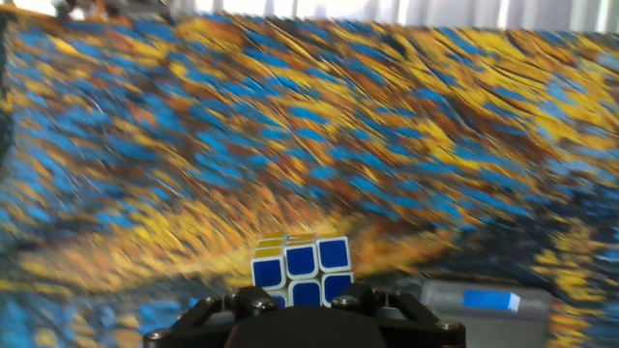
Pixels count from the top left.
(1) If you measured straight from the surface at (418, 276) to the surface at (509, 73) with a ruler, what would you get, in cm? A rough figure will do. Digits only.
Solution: 18
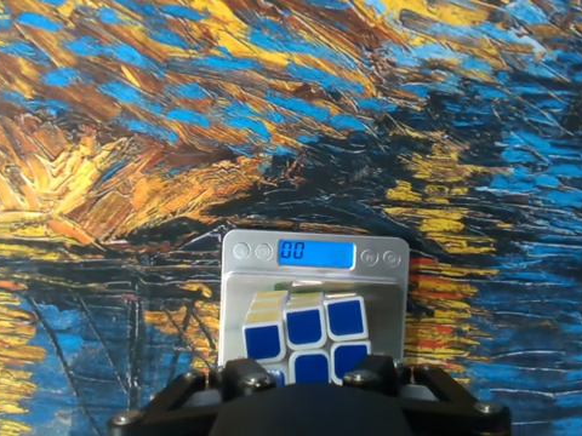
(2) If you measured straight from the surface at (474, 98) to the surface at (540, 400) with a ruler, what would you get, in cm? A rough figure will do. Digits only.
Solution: 18
